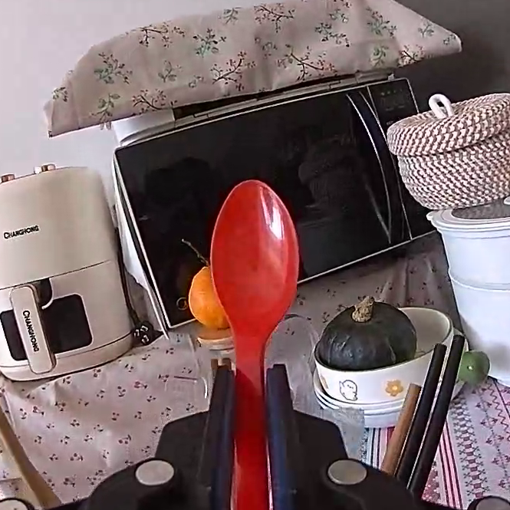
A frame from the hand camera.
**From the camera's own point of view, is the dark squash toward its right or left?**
right

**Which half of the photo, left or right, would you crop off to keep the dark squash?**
left

